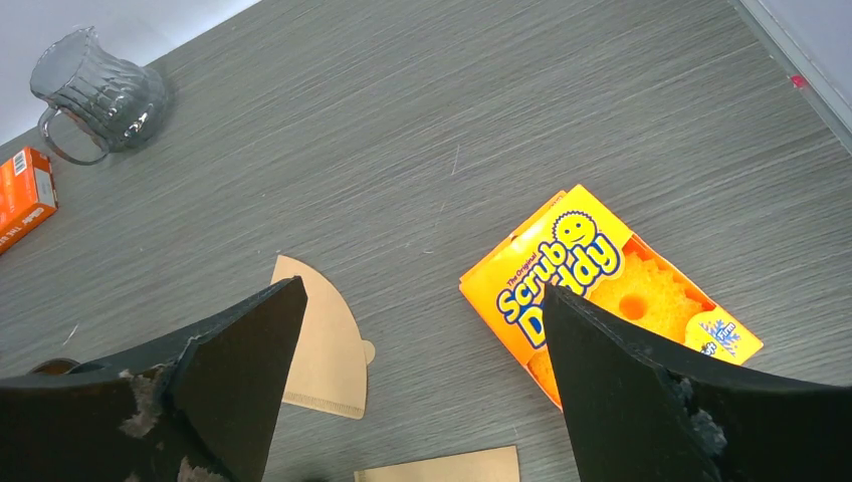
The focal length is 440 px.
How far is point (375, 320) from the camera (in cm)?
34.2
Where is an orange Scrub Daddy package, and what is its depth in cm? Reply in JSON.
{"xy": [575, 250], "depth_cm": 26.8}
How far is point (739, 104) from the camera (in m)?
0.305
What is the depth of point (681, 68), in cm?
32.7
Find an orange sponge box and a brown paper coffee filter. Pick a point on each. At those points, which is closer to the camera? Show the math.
Orange sponge box: at (27, 195), depth ≈ 50.8 cm
Brown paper coffee filter: at (327, 379), depth ≈ 34.0 cm
Compare the depths: 34.0 < 50.8
Closer to the camera: brown paper coffee filter
